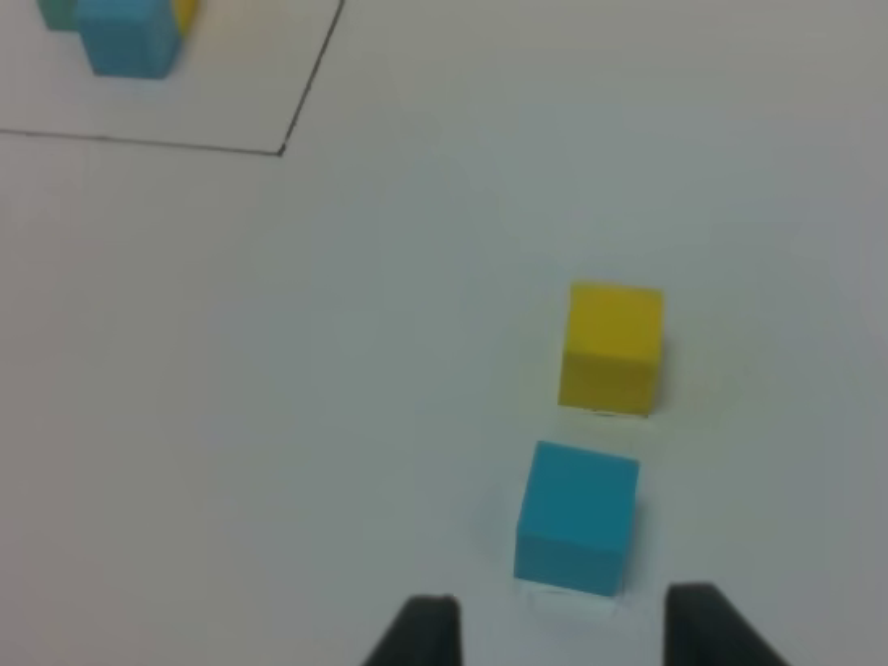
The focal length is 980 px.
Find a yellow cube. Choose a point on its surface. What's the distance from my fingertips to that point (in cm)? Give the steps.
Where the fingertips would meet: pixel (542, 635), depth ~ 12.0 cm
Yellow cube: pixel (613, 347), depth ~ 41.3 cm
Forward = object depth - fingertip depth = 41.3 - 12.0 = 29.3 cm
Right of the fingertips ~ 3.6 cm
Down from the fingertips ~ -4.8 cm
Straight-line distance = sqrt(forward**2 + right**2 + down**2) = sqrt(29.3**2 + 3.6**2 + (-4.8)**2) = 29.9 cm
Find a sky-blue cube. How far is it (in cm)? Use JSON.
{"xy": [579, 516], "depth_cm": 36.6}
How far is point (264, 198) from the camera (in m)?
0.511
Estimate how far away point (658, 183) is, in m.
0.534
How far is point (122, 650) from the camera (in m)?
0.359
